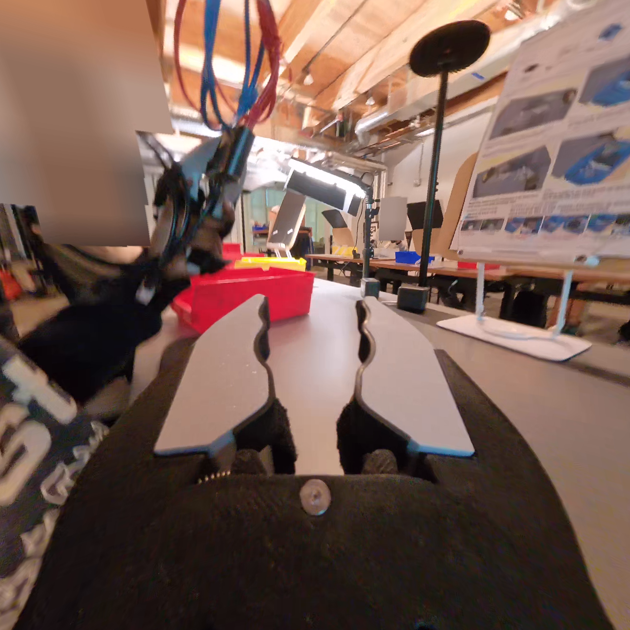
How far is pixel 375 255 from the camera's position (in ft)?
9.652

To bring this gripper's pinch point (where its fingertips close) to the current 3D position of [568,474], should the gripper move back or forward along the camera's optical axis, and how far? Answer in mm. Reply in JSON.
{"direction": "forward", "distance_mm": 70}

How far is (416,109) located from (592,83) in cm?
404.7

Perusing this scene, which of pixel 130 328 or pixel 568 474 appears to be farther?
pixel 130 328

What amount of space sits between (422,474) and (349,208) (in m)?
0.981

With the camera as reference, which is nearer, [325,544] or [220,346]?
[325,544]

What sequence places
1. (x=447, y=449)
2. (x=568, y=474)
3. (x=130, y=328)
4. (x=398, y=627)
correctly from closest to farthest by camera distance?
(x=398, y=627) < (x=447, y=449) < (x=568, y=474) < (x=130, y=328)

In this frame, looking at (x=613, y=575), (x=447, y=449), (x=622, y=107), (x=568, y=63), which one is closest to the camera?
(x=447, y=449)

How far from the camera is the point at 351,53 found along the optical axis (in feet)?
12.123

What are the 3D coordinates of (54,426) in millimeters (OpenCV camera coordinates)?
(-222, 95, 225)

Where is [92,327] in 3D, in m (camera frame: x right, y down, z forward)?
(-0.237, 0.013, 0.282)

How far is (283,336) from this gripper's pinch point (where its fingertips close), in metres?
0.376

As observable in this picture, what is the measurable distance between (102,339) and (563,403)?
52.8cm

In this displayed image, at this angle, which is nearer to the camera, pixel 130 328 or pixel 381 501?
pixel 381 501

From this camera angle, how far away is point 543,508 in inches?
2.06

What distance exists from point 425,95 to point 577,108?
12.229ft

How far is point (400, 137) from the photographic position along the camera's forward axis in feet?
16.057

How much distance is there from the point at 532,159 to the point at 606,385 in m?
0.396

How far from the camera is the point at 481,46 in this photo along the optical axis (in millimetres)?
1375

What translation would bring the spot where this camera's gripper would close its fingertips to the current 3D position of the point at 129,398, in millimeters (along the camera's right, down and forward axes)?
(-223, 109, 173)

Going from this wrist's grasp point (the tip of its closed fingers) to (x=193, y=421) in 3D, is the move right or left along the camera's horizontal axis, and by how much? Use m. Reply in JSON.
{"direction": "left", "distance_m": 0.031}

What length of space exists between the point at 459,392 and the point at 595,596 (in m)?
0.041

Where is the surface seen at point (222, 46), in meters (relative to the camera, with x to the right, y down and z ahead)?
(-1.246, -3.637, 3.579)

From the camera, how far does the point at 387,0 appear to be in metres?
2.890

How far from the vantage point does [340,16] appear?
3088 millimetres

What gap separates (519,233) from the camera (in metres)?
0.480

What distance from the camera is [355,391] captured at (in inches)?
3.00
